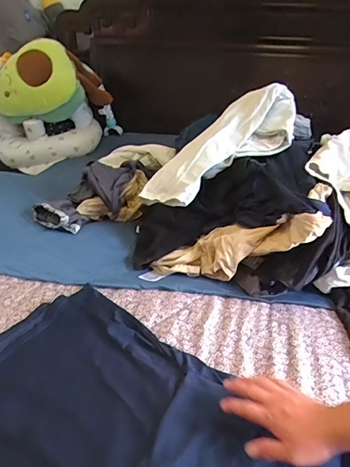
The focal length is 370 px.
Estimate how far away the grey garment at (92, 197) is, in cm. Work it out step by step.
Opposite edges: (32, 207), (149, 177)
Real span ≈ 32.2 cm
Span in the image = √((149 − 32)² + (207 − 177)²) = 121 px
Distance from the camera = focal length × real span ÷ span in the image = 370 × 32.2 ÷ 121 = 98.5 cm
